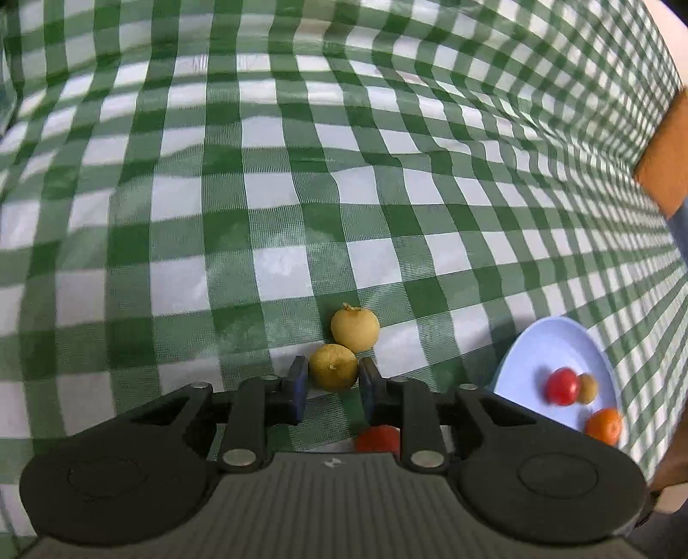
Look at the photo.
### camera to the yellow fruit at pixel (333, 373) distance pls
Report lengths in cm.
14.5 cm.

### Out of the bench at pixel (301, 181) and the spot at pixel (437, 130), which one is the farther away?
The spot at pixel (437, 130).

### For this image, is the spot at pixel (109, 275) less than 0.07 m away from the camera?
No.

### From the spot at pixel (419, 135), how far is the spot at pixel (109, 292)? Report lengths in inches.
11.2 in.

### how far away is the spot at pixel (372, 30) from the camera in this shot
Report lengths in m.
0.276 m.

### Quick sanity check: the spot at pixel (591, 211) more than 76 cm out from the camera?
No.

